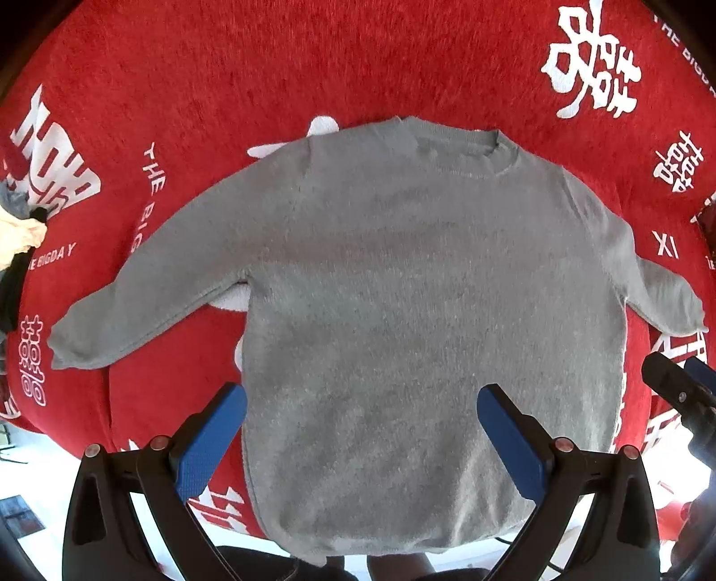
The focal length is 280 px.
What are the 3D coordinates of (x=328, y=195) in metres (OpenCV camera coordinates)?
(-0.031, -0.106, 0.253)

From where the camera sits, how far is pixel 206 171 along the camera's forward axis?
28.6 centimetres

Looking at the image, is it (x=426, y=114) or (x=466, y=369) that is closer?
(x=466, y=369)

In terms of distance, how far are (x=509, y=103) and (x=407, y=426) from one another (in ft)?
1.18

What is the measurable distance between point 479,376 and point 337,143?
0.28 meters

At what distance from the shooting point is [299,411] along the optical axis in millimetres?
204

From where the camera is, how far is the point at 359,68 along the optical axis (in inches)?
8.00

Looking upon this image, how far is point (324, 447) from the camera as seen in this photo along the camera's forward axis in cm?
19.8

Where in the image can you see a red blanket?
(269, 67)

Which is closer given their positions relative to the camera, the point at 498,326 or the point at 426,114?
the point at 498,326

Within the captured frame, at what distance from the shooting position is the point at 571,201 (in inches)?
10.20

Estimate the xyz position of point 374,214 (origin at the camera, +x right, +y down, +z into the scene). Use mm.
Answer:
(13, -83, 246)

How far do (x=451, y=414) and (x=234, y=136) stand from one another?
0.38 m

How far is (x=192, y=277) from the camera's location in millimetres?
234

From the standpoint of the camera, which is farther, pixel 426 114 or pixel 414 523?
pixel 426 114

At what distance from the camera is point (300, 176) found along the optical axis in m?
0.26

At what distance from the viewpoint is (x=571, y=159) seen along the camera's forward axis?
27.6 centimetres

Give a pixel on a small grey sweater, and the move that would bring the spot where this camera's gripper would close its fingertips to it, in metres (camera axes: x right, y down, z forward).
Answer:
(403,291), offset (0.036, -0.045, 0.095)

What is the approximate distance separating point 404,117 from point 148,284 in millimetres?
352
